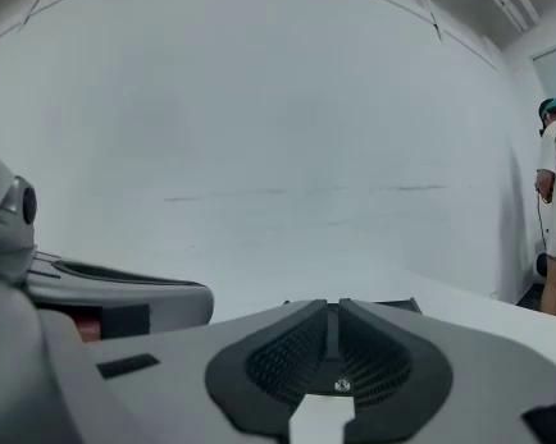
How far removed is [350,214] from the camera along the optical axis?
559 millimetres

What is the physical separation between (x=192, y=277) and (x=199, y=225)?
0.135m

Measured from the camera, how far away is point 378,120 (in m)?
0.556

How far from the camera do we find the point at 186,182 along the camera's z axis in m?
0.499

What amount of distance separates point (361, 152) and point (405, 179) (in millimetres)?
203

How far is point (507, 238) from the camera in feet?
2.345

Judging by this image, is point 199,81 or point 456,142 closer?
point 199,81

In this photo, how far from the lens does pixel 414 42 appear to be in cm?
56.3

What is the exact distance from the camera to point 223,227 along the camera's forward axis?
20.34 inches

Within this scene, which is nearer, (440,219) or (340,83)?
(340,83)

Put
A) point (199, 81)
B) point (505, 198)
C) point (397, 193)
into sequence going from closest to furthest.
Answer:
point (199, 81) < point (397, 193) < point (505, 198)

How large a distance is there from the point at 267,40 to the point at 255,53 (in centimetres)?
7.3

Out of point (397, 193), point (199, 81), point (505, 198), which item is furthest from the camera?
point (505, 198)

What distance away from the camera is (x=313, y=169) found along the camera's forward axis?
1.763 feet

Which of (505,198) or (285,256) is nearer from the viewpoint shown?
(285,256)

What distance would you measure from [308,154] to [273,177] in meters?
0.122

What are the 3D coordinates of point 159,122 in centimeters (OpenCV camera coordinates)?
(-33.8, -26.1, 48.2)

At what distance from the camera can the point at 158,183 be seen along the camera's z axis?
1.610 feet

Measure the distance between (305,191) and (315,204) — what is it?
0.047 m

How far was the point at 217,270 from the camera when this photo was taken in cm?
52.1

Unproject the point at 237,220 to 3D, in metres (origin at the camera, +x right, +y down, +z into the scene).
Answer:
(-0.106, -0.003, 0.520)

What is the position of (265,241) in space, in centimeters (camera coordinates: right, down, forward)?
(-3.3, 5.2, 53.2)

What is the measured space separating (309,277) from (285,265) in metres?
0.081
